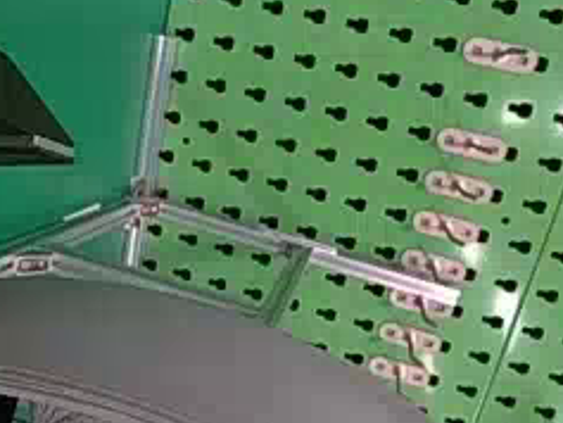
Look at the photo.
camera depth of the metal stand at (386,274) - 24.3 in
the point at (236,91) camera depth - 24.4 in
direct distance the point at (153,205)–the metal stand at (386,274) - 11.9 in
camera range to the point at (207,172) - 25.4 in
